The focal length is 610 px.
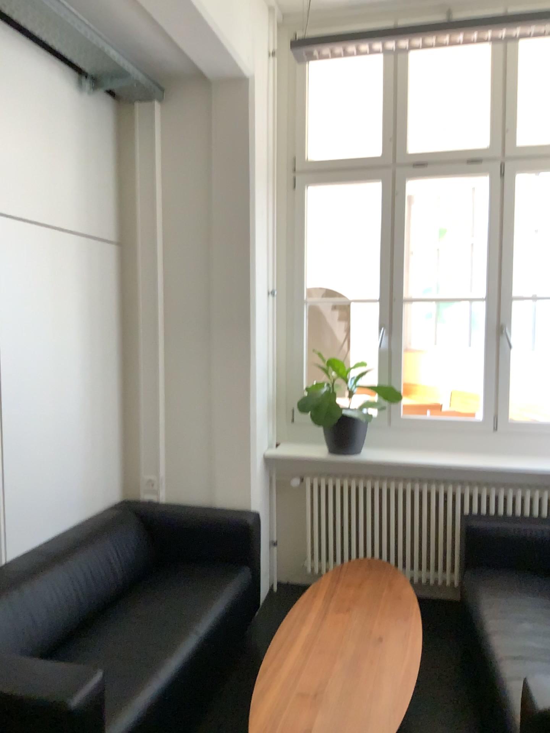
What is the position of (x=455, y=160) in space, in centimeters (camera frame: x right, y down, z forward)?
(108, -118, 364)

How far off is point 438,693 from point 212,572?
3.82 feet

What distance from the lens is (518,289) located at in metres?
3.62

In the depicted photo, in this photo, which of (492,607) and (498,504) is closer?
(492,607)

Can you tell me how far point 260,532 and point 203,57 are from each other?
281 cm

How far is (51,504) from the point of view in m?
2.97

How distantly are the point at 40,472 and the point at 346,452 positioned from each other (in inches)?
68.0

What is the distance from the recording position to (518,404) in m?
3.66

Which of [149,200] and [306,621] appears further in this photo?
[149,200]

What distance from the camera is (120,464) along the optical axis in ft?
11.8

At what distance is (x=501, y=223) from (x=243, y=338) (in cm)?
165

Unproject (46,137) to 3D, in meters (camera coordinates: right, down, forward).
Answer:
(-1.07, -1.04, 2.88)

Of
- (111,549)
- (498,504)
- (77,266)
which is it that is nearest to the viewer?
(111,549)

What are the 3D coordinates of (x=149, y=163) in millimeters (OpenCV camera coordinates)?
(-710, -1110, 3484)

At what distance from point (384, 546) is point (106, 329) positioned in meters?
2.08

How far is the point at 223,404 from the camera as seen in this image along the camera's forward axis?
351cm

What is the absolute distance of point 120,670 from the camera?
2.28 meters

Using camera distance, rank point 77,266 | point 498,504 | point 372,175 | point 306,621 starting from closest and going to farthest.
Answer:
point 306,621
point 77,266
point 498,504
point 372,175

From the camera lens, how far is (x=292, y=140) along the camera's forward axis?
3879 mm

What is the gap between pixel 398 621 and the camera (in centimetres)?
265

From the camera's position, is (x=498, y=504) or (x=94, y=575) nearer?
(x=94, y=575)

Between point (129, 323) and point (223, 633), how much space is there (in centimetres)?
174

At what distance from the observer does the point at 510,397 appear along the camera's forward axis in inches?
144
